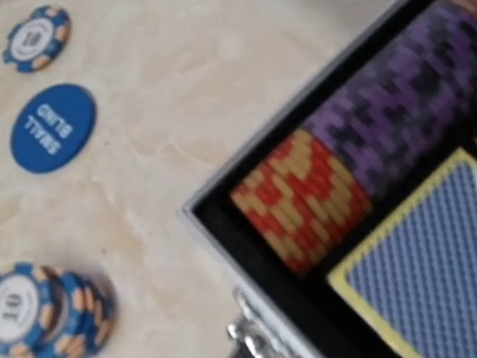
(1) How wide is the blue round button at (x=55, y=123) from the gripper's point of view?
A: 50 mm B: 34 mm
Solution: A: 50 mm
